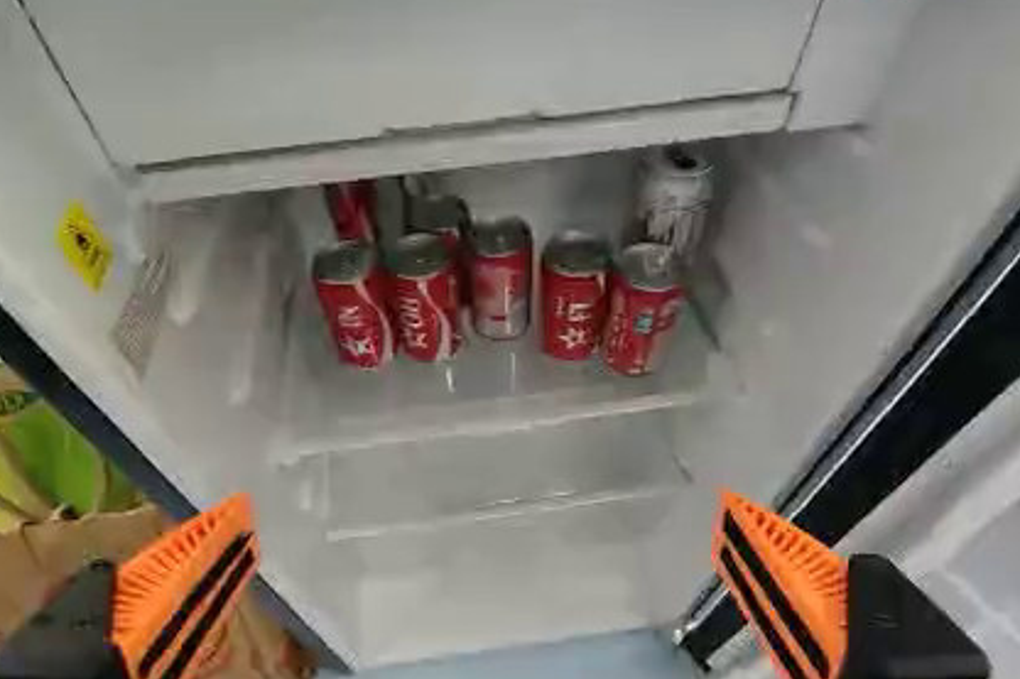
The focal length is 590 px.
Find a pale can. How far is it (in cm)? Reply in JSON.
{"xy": [643, 288], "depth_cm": 43.4}
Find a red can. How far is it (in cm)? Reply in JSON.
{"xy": [349, 280], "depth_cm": 44.8}
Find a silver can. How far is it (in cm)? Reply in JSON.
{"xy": [677, 177], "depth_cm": 43.0}
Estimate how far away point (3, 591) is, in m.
0.539
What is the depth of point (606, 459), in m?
0.666
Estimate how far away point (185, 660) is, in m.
0.142
